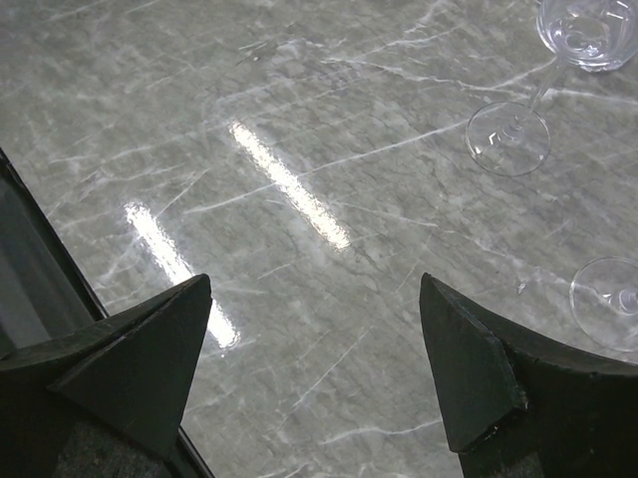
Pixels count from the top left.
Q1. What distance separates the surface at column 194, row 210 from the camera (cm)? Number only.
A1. 35.7

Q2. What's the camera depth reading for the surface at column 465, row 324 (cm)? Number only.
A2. 9.8

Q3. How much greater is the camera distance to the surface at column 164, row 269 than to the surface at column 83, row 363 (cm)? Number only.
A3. 27.1

